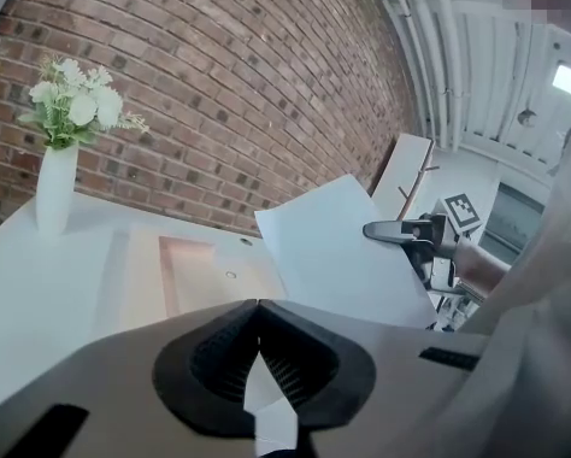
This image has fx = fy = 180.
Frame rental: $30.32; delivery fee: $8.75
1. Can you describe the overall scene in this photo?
A wide-angle view shows a white table beside a brick wall, with a vase of white flowers on the left. On the right, another gripper holds up a large white sheet. Dark gripper fingers are in the foreground, and white pipes run along the ceiling.
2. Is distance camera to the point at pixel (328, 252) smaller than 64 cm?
yes
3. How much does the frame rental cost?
$30.32
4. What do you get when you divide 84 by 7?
Dividing 84 by 7 gives 12.
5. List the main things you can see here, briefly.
Flowers, vase, table, brick wall, white sheet, grippers, ceiling pipes
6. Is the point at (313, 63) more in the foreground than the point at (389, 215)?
yes
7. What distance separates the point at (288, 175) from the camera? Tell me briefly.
That's 86.2 cm.
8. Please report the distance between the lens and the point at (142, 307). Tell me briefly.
19.6 cm from the camera.
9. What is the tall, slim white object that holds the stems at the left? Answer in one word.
Vase
